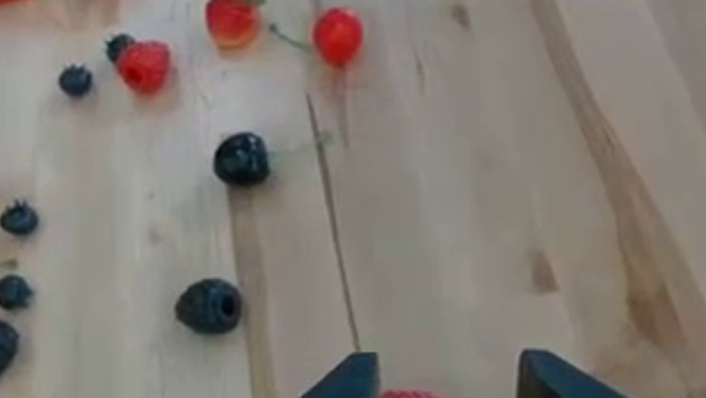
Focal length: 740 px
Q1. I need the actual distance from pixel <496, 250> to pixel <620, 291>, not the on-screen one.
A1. The 3D distance between pixel <496, 250> and pixel <620, 291> comes to 53 mm.

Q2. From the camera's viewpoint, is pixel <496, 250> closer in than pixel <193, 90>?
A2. Yes

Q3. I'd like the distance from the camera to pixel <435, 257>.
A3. Pixel <435, 257> sits 315 mm from the camera.

